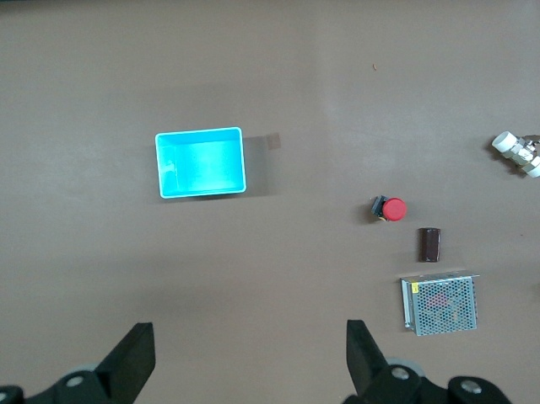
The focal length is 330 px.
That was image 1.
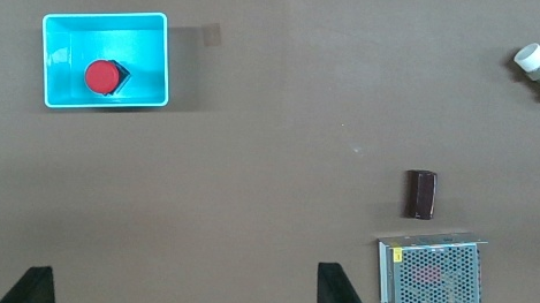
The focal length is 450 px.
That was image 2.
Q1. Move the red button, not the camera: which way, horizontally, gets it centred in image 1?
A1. left

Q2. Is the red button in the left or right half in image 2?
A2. left

